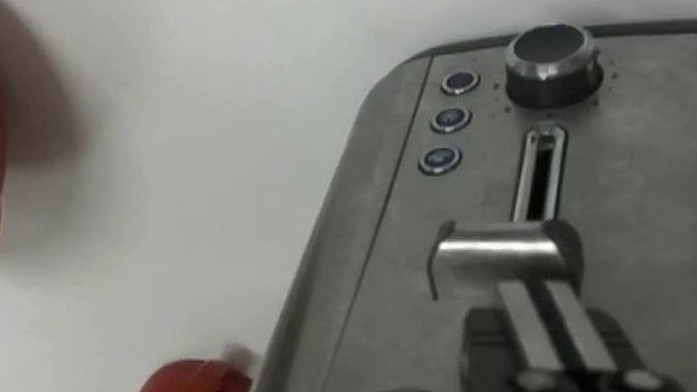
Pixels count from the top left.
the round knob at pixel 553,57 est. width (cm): 2.5
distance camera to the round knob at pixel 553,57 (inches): 9.8
